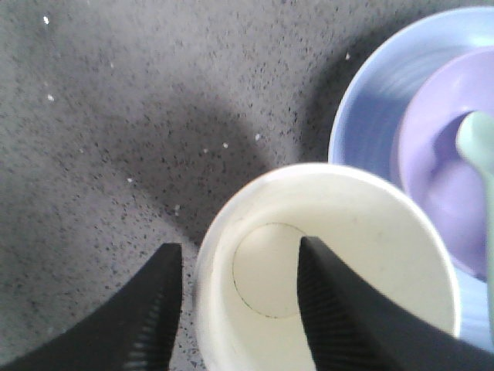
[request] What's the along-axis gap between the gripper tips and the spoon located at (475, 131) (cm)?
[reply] 13.5 centimetres or so.
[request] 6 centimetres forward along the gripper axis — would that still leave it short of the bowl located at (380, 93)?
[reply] yep
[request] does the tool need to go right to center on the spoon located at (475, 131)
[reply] yep
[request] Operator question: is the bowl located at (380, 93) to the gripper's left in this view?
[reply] nope
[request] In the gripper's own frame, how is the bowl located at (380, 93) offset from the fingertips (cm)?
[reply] It's 9.3 centimetres to the right, 2.5 centimetres up and 14.8 centimetres forward in the gripper's frame.
